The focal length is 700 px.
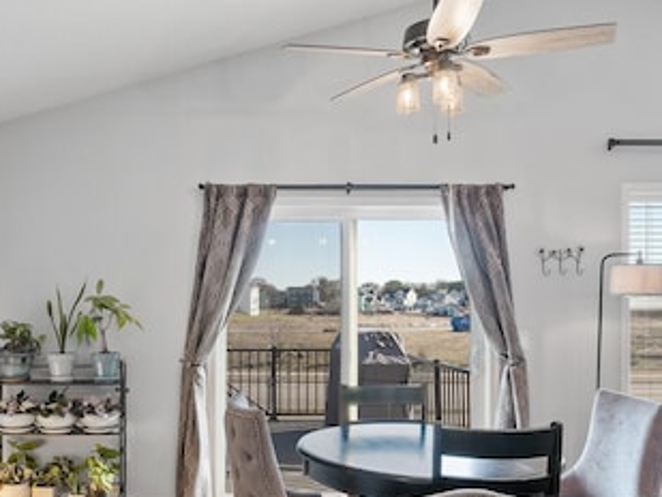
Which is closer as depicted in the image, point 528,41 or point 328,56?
point 528,41

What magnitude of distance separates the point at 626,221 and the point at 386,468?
10.2ft

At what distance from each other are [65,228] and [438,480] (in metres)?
2.98

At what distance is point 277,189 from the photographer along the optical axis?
467cm

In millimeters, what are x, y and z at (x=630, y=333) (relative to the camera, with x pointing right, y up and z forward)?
(1946, -582, 5073)

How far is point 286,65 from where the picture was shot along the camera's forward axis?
481cm

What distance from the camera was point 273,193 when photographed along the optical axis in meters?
4.63

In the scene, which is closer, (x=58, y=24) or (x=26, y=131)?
(x=58, y=24)

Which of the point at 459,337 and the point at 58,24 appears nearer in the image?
the point at 58,24

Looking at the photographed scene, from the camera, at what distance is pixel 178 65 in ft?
14.8

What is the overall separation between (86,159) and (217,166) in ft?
2.83

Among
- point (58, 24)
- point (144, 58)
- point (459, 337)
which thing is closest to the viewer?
point (58, 24)

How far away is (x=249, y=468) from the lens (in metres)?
2.71

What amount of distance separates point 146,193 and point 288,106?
110cm

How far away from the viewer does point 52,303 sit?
14.3 feet

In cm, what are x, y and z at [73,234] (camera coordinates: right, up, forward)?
(-169, 10, 444)

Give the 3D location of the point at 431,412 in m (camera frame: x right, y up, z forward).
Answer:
(0.67, -1.13, 4.95)

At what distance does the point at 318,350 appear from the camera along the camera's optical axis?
15.9 ft

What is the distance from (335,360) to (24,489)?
7.15 ft

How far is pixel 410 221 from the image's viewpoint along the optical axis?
16.3 ft

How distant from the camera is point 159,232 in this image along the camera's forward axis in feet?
14.9

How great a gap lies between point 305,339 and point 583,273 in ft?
6.17

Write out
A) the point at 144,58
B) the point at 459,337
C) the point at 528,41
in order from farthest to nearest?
the point at 459,337 > the point at 144,58 > the point at 528,41
